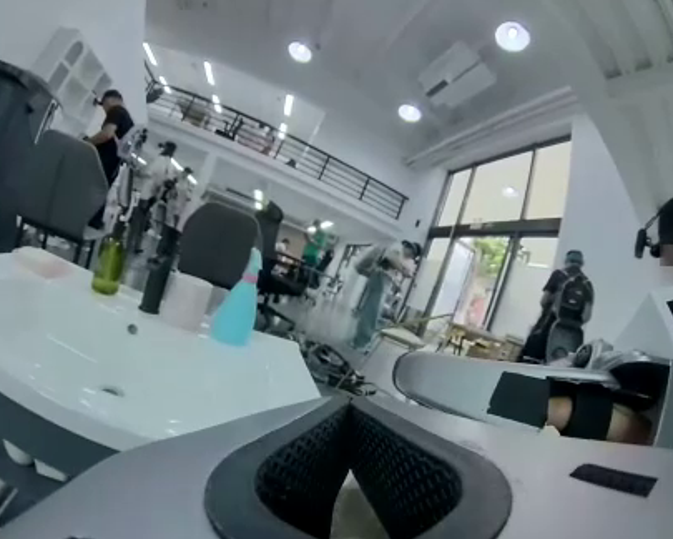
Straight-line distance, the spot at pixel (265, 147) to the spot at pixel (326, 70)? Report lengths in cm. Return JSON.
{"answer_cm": 240.7}
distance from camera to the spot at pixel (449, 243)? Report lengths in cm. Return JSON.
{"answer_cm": 522.2}
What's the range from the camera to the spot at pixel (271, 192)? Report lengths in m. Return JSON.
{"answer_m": 6.354}
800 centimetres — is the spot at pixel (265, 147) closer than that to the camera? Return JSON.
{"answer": true}
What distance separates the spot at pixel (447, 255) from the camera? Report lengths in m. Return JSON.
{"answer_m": 5.173}
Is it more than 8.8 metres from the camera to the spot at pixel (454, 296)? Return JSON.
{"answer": false}
